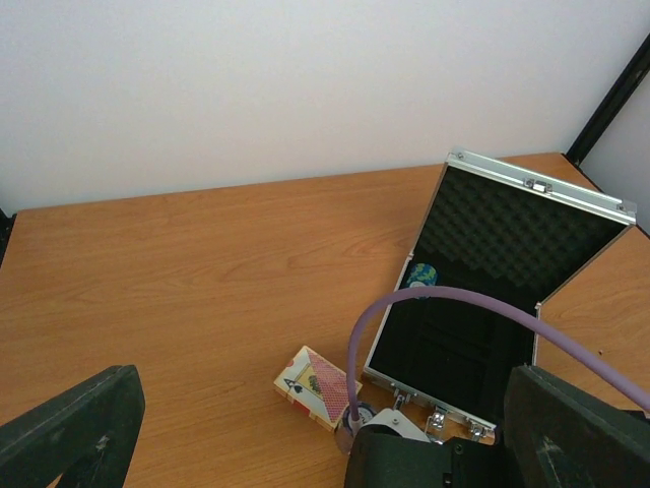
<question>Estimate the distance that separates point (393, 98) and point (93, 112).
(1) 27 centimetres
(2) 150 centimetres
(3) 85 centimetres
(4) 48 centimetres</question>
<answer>(4)</answer>
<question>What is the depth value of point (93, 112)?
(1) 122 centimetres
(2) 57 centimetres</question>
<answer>(2)</answer>
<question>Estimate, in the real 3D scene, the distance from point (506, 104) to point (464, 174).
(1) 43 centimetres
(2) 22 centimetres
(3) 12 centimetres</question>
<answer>(1)</answer>
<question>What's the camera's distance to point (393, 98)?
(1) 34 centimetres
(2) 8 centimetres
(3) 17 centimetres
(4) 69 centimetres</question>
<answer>(4)</answer>
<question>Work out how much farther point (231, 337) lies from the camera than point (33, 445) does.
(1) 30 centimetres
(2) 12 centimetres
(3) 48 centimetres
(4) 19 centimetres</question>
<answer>(3)</answer>
